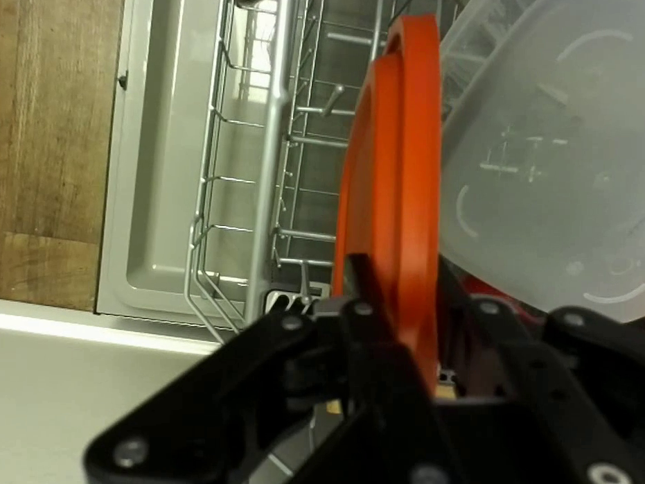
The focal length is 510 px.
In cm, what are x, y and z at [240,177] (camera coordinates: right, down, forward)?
(-10.4, -8.1, 63.6)

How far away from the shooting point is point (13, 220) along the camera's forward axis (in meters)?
0.79

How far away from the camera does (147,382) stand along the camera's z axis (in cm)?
65.1

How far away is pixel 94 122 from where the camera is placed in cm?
78.1

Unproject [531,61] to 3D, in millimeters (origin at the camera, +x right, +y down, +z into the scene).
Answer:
(84, -73, 208)

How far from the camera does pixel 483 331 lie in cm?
11.8

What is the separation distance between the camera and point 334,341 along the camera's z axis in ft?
0.40

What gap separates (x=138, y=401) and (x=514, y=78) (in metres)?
0.55

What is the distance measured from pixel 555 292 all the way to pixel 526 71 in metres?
0.11

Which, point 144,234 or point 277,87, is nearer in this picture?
point 277,87

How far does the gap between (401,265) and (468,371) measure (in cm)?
3.7

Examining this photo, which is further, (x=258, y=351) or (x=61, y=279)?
(x=61, y=279)

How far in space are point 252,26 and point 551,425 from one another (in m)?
0.63

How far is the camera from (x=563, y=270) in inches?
9.77

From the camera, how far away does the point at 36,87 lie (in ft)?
2.52

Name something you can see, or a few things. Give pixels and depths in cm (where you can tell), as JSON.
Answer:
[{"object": "red lid", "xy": [398, 166], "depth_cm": 15.9}, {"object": "lowered door", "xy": [158, 153], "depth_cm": 63.2}, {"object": "clear container", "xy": [589, 153]}]

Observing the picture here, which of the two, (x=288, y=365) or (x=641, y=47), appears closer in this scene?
(x=288, y=365)

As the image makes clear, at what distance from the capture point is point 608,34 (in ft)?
0.66
